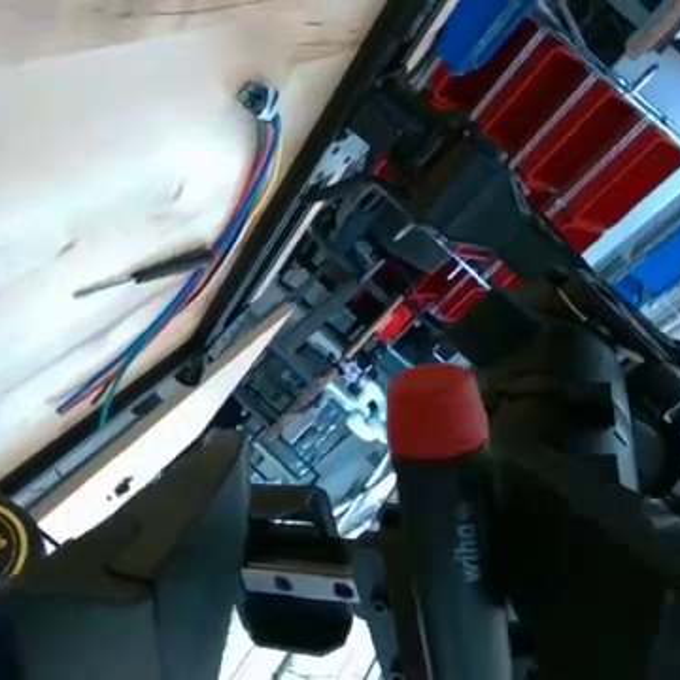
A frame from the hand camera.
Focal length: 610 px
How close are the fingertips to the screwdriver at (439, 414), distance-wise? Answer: 2.7 cm
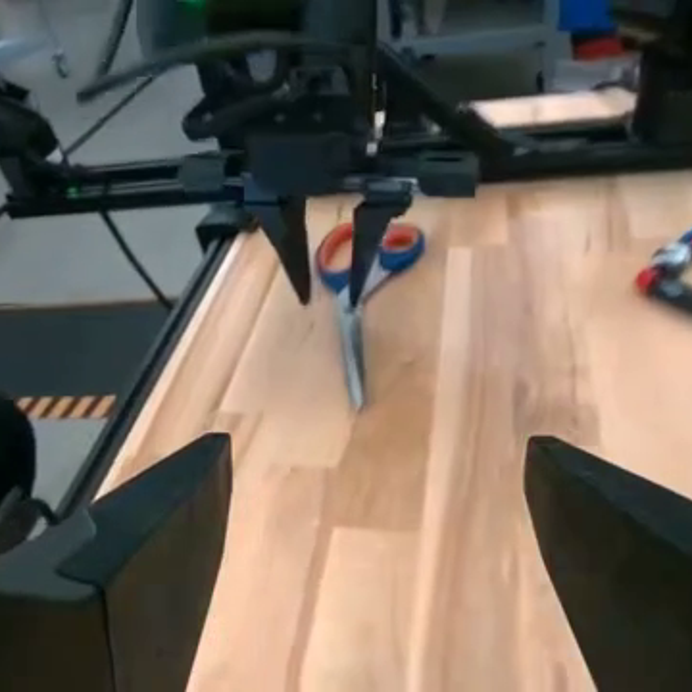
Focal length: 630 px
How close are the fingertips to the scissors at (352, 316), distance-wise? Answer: 31.5 cm
